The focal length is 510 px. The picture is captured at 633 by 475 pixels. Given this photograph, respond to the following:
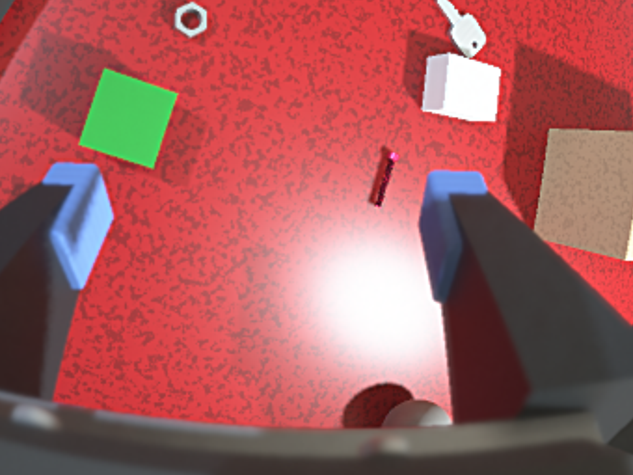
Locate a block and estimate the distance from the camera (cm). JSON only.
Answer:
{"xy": [127, 118], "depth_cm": 16.9}

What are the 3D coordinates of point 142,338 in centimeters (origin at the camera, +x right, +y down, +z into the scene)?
(-7.6, 4.6, 21.6)

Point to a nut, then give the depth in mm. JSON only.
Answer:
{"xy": [190, 10], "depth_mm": 192}

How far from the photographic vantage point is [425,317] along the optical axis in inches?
10.80

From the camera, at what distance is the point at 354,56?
0.23 meters

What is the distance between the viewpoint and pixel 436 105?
0.23 meters

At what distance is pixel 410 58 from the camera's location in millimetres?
240

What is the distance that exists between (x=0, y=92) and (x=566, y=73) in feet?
1.02

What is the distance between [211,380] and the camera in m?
0.23

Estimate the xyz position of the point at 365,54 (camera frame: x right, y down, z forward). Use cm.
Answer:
(2.4, -8.6, 23.0)

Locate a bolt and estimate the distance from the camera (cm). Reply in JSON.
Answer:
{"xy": [386, 177], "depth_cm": 24.2}

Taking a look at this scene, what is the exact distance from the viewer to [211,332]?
0.747 ft

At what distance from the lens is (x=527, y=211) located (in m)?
0.29

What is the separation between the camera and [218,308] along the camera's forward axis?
0.23 metres
